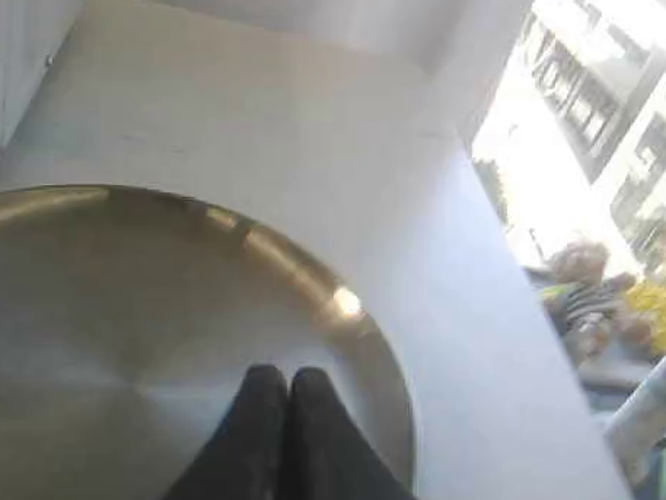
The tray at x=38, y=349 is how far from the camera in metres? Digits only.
0.31

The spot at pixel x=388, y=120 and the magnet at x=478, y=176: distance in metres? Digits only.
No magnet visible

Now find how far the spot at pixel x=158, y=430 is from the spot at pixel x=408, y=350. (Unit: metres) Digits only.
0.16

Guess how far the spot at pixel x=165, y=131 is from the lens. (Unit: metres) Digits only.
0.51

